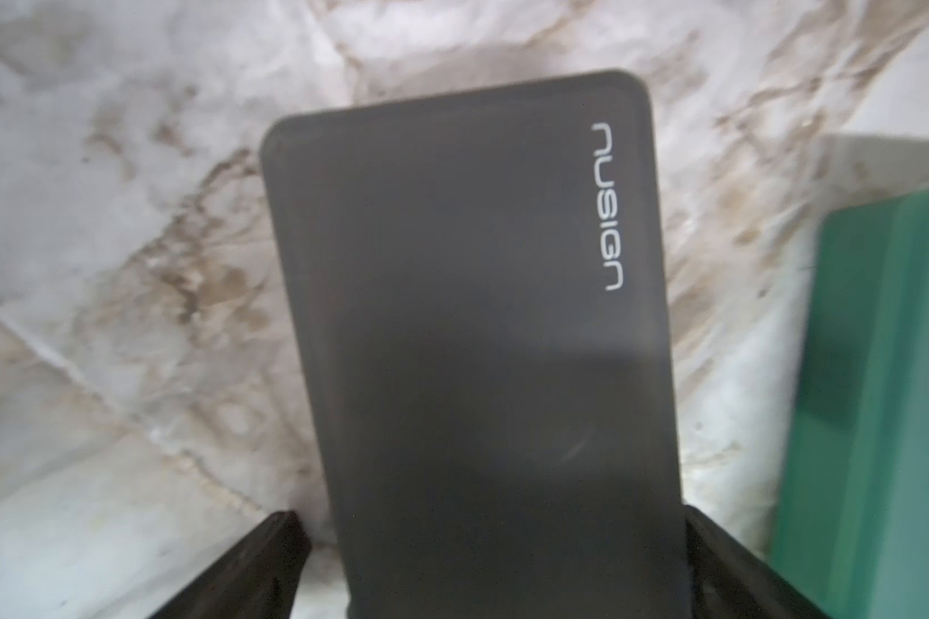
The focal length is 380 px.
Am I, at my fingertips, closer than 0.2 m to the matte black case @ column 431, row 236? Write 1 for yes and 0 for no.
1
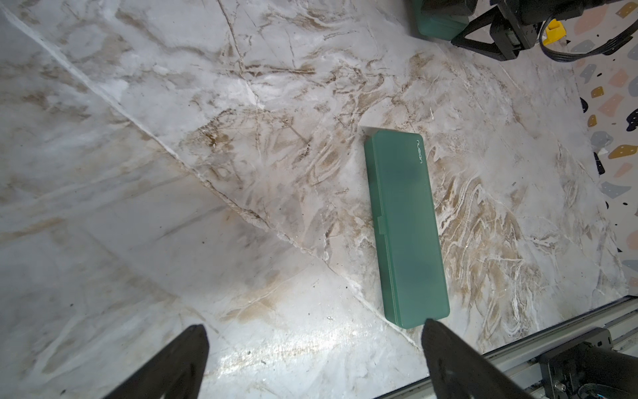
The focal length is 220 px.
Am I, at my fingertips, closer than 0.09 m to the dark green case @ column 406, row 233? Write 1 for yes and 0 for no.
0
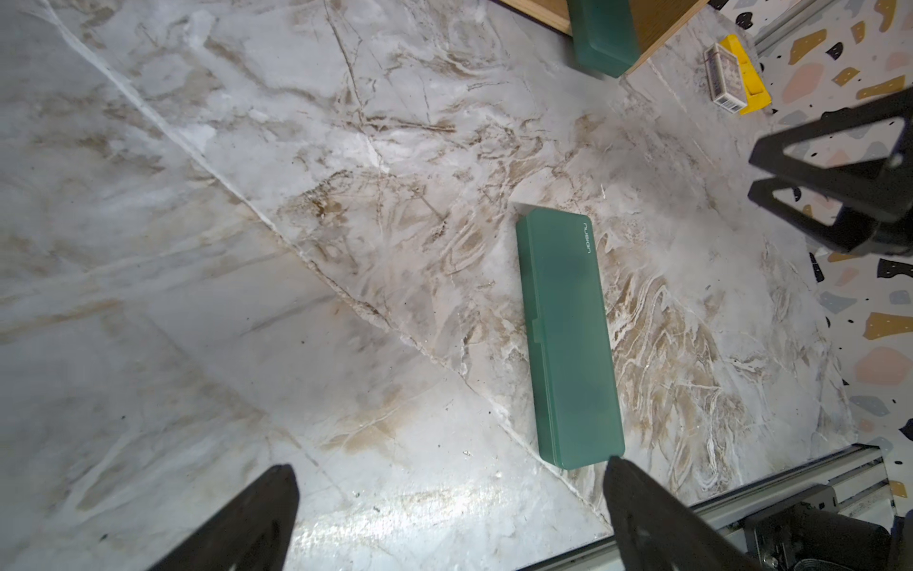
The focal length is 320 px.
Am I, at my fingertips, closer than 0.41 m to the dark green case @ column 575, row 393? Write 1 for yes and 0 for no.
1
